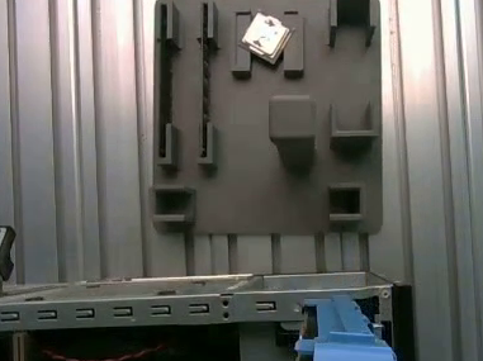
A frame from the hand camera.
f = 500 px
I need the width of the small chip at 265,38. (Unit: centimetres) A rough figure will do.
Answer:
My estimate is 4 cm.
